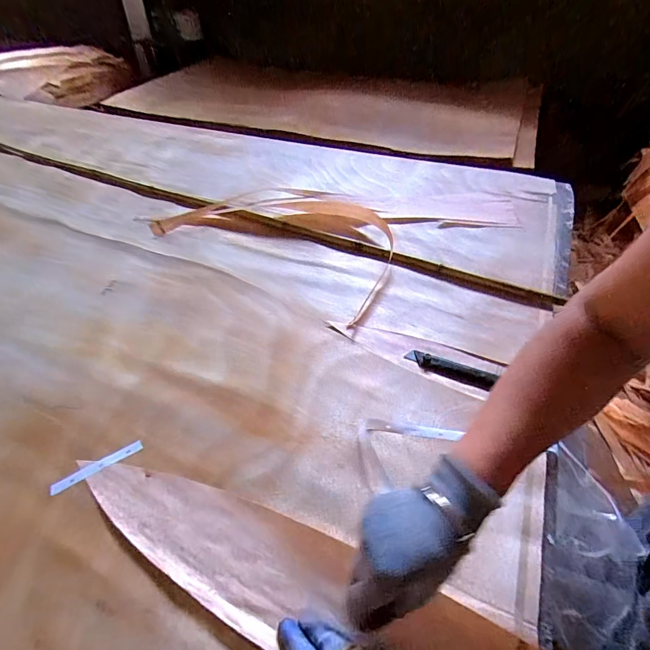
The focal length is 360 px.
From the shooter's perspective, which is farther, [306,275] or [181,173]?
[181,173]

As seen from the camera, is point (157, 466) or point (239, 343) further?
point (239, 343)

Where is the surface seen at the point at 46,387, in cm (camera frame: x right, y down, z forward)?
(-40.0, 8.9, 52.1)

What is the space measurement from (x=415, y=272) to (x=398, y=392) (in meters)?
0.26

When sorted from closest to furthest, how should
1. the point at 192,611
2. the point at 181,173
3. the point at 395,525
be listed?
the point at 395,525 < the point at 192,611 < the point at 181,173

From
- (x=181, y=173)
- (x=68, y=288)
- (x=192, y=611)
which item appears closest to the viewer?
(x=192, y=611)

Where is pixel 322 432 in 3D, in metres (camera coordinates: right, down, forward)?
(-0.003, 0.136, 0.461)

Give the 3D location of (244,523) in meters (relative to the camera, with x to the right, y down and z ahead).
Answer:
(-0.087, 0.216, 0.396)

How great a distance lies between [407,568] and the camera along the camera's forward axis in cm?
26.9

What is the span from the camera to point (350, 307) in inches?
24.01

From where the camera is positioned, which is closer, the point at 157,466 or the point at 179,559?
the point at 179,559

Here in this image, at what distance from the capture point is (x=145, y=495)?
16.42 inches

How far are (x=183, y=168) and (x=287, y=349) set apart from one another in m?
0.71

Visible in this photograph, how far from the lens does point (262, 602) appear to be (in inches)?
13.71

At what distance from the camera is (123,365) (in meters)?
0.55

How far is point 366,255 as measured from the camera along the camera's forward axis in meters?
0.70

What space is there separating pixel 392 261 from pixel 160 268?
0.44m

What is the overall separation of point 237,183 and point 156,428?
2.166ft

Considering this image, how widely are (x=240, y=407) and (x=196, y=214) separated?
0.49 m

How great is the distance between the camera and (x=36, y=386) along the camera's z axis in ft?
1.71

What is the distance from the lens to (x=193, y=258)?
2.327ft

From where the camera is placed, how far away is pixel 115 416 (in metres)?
0.48

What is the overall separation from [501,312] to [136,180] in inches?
36.03
